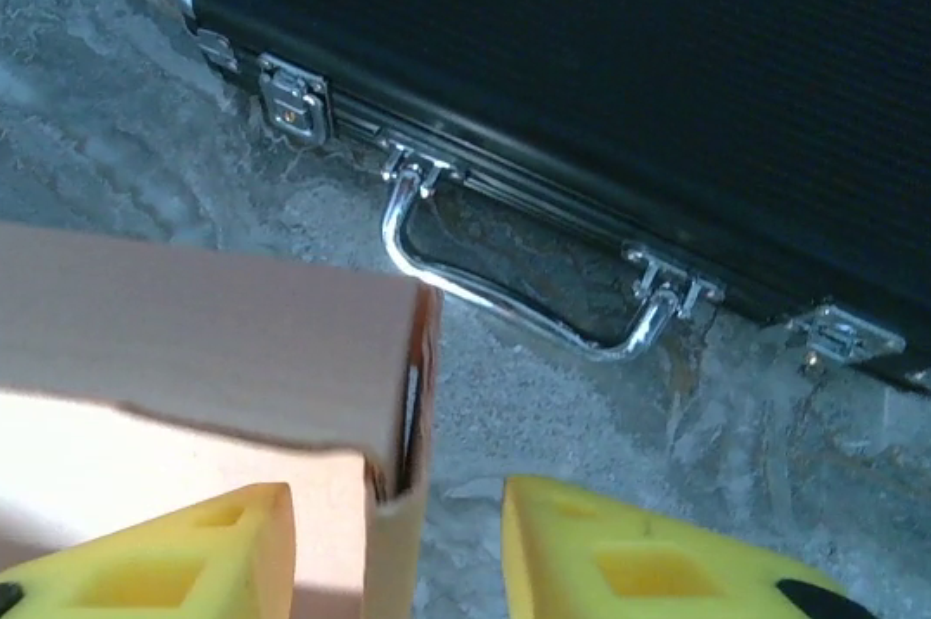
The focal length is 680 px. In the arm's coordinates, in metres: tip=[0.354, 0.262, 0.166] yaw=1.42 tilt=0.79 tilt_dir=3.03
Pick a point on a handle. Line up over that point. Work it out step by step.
Handle: pixel (504, 299)
Going straight down, the gripper lands at: (399, 512)
Gap right in the image ≈ 0.034 m
Gap up in the image ≈ 0.070 m
Image right, in the arm's axes = (cos(yaw), sin(yaw)) = (cos(1.42), sin(1.42)) = (0.150, 0.989)
Image up, in the arm's axes = (-sin(yaw), cos(yaw)) = (-0.989, 0.150)
Move = gap right × image right + gap up × image up = 0.034 × (0.150, 0.989) + 0.070 × (-0.989, 0.150) = (-0.064, 0.044) m
Target = tip + move = (0.354, 0.262) + (-0.064, 0.044) = (0.290, 0.306) m
Distance to move = √((-0.064)² + 0.044²) = 0.078 m
Already lined up (within 0.02 m)? 0.078 ≥ 0.02, so no
